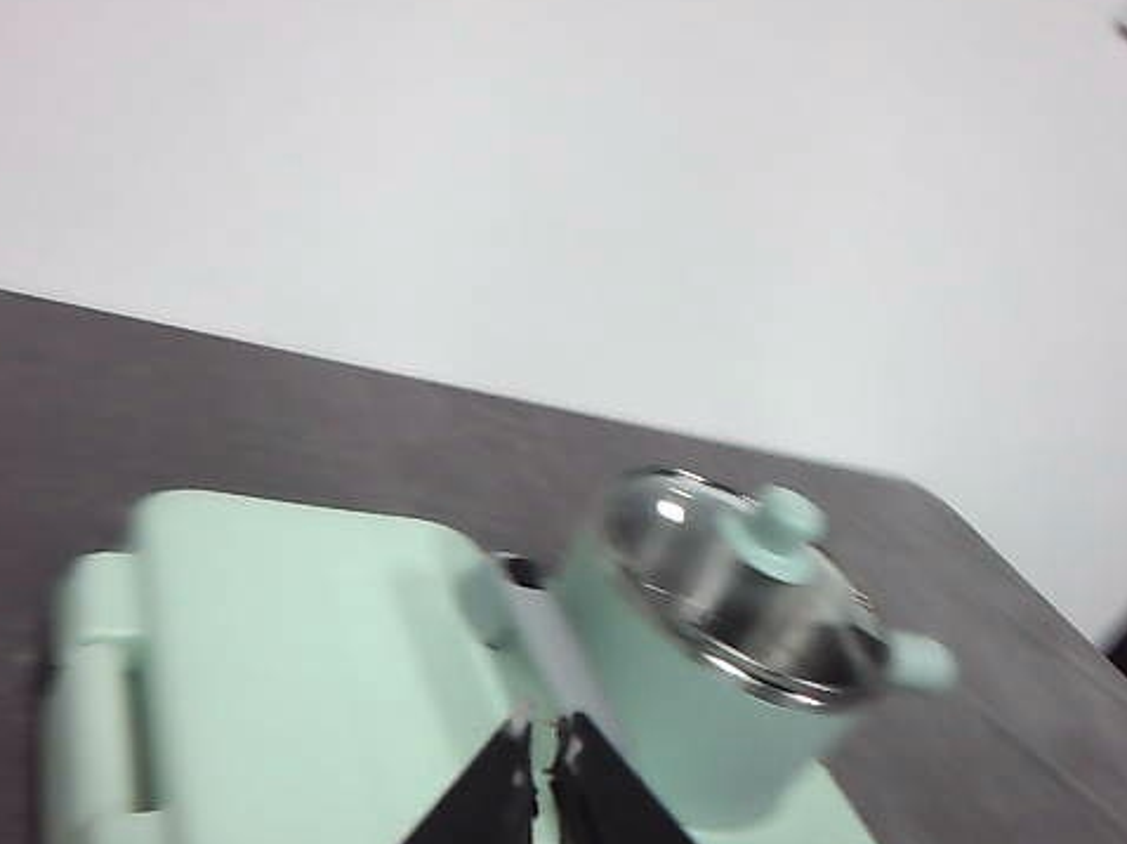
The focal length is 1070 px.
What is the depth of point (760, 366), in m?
1.01
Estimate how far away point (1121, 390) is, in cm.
127.2
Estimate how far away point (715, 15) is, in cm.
77.6
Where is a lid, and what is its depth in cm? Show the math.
Location: (725, 564)
Edges: (638, 472), (873, 691)
Size in pixels = √((873 - 638)² + (691 - 472)²) = 321 px
Real size ≈ 15.1 cm
Distance = focal length · real size / size in pixels = 1070 · 15.1 / 321 = 50.3 cm
